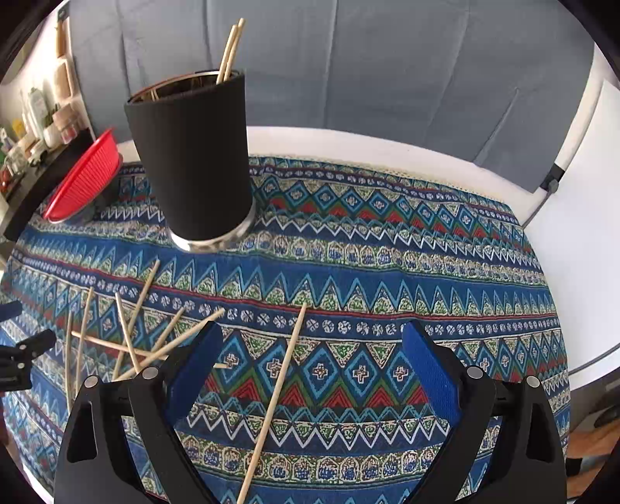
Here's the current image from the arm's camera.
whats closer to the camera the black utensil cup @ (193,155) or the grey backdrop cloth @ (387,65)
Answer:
The black utensil cup
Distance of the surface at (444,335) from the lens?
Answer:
Roughly 20.4 cm
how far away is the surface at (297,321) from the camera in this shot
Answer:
Roughly 20.3 cm
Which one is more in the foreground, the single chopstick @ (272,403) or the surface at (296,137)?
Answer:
The single chopstick @ (272,403)
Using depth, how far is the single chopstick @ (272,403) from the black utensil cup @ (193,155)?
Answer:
Roughly 20.0 cm
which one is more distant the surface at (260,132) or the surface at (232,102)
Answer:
The surface at (260,132)
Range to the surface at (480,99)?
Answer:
Roughly 28.1 cm
